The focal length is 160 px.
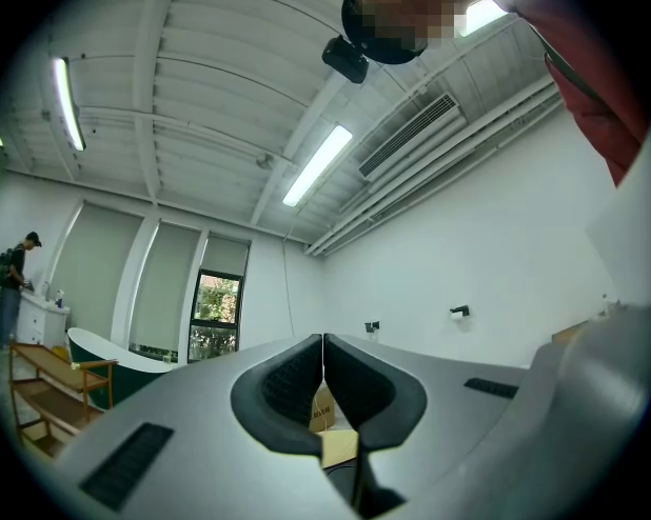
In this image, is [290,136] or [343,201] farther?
[343,201]

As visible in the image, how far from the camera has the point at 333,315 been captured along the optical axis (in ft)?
10.520

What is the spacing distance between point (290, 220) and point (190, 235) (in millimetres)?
1987

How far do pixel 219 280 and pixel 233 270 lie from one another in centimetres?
32.7

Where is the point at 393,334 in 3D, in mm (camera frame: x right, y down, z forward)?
(972, 1065, 2056)

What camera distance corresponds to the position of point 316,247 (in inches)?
133.99

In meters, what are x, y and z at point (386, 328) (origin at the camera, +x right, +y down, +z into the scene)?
(0.901, 1.029, 2.175)

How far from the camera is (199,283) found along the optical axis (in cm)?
238.3

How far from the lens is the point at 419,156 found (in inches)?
61.30

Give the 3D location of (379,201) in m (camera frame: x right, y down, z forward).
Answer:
(0.820, -0.884, 2.252)

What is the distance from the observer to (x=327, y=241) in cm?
320.6

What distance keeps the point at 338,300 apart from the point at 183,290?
2873mm

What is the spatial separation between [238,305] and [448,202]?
12.297 ft

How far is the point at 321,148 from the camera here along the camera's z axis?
57.95 inches

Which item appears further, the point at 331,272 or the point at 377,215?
the point at 331,272

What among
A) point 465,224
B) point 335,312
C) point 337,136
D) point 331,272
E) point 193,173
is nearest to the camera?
point 337,136

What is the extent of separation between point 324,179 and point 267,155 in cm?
96.4

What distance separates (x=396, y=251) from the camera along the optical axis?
91.55 inches

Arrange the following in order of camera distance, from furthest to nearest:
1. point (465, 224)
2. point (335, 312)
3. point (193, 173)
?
point (335, 312) → point (193, 173) → point (465, 224)

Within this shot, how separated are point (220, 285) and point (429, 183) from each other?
3861 mm

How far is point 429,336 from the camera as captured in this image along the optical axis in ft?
5.418

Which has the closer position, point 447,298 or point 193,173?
point 447,298

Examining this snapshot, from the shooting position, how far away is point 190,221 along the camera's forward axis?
241.4 cm
